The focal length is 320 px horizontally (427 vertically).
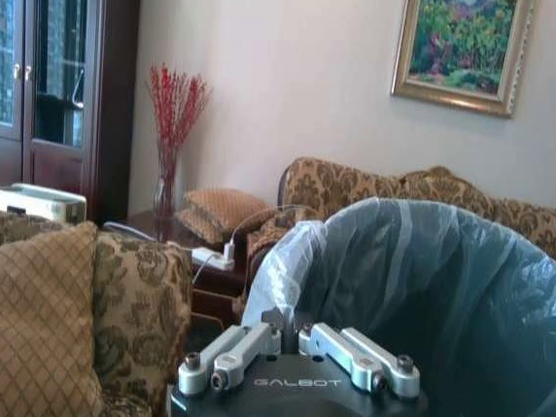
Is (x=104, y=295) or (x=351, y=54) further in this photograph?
(x=351, y=54)

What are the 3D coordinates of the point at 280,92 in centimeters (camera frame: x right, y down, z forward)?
(1.4, -59.2, 216.3)

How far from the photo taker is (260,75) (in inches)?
84.94

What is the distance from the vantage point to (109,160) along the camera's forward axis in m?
1.98

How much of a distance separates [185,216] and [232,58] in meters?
0.89

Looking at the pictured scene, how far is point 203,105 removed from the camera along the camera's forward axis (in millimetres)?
2189

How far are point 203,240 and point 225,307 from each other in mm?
391

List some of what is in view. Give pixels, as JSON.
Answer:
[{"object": "trash bin", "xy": [423, 290]}]

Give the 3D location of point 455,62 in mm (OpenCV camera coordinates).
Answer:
(1158, -716, 2091)

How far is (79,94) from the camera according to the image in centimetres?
187.5

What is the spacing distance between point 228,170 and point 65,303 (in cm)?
153.6

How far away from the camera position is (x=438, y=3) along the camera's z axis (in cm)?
205.3

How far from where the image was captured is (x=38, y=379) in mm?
623

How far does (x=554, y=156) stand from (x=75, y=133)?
3.07m

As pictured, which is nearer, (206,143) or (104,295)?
(104,295)

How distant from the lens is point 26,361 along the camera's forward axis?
0.63m

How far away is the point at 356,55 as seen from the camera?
6.967 ft
